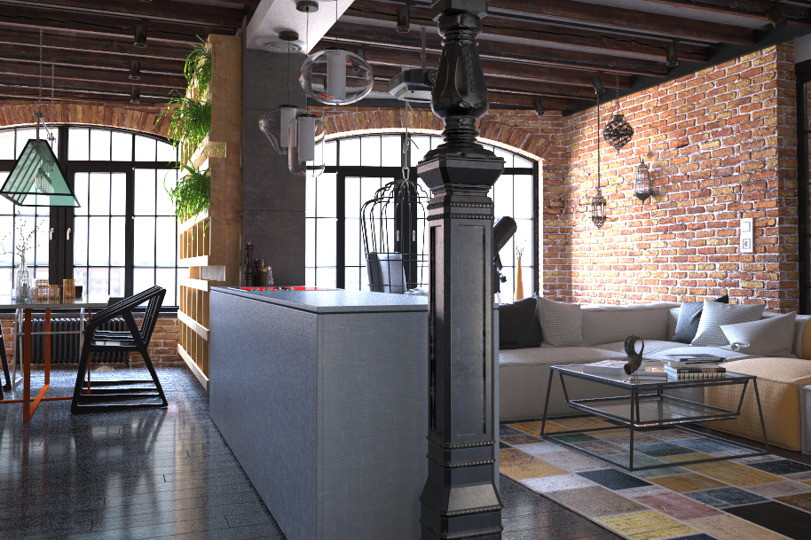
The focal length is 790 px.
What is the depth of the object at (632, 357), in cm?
380.5
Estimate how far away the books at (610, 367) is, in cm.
424.3
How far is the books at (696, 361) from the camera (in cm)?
404.3
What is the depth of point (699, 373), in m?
4.026
